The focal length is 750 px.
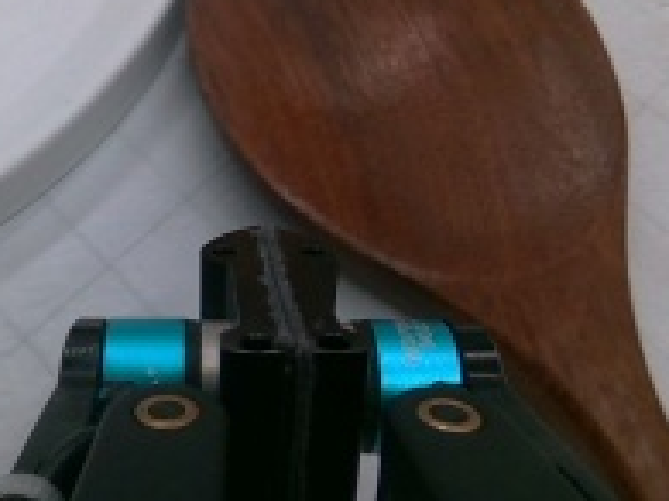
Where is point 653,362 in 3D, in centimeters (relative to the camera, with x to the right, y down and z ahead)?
(5.3, 1.9, 13.9)

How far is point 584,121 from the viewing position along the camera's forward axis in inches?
5.13

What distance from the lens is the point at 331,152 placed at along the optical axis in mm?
122

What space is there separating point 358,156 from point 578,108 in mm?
36

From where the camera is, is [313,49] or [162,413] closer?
[162,413]

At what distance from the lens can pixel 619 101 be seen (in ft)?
0.442

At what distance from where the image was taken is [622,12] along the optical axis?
0.169 metres

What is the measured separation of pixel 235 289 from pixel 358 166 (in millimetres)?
44

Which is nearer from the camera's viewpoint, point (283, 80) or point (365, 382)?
point (365, 382)

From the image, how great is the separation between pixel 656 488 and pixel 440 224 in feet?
0.144

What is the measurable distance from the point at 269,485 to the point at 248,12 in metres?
0.094

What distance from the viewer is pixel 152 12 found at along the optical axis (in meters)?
0.140

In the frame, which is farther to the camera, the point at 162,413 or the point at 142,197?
the point at 142,197

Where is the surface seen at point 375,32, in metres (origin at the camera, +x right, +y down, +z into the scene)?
(0.007, -0.038, 0.134)

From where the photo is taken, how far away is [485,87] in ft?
0.428

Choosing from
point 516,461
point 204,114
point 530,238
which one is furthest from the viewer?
point 204,114

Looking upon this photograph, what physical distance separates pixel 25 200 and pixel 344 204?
59mm

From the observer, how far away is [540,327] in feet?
0.357

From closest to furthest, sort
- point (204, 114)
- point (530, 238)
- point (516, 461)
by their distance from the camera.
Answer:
1. point (516, 461)
2. point (530, 238)
3. point (204, 114)

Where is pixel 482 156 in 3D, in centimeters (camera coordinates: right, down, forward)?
(2.2, -1.5, 12.4)

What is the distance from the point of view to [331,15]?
13.5cm

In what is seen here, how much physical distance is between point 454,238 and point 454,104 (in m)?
0.026

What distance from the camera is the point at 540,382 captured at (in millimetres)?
107
